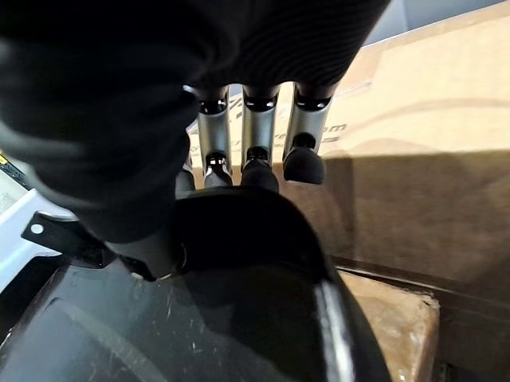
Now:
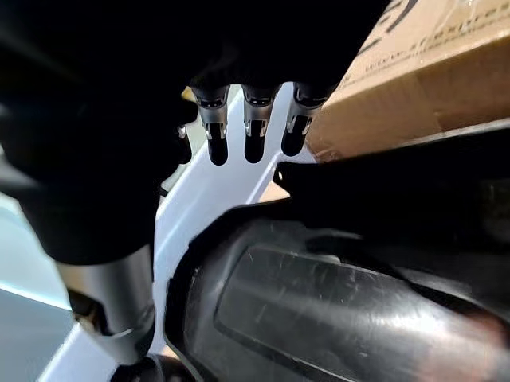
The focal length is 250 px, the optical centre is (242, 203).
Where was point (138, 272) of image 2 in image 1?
on the gripper
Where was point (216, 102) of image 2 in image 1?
on the gripper
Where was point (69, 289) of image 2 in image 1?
on the gripper
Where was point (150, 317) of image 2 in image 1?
on the gripper
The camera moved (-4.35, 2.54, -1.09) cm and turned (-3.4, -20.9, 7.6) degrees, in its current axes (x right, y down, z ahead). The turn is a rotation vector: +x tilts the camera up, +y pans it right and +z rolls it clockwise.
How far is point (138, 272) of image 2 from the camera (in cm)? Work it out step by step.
Same point in image 1: it moves with the camera, so can't triangulate
Estimated depth: about 6.7 cm
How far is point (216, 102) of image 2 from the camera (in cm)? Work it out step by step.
Same point in image 1: it moves with the camera, so can't triangulate
Estimated depth: about 12.5 cm
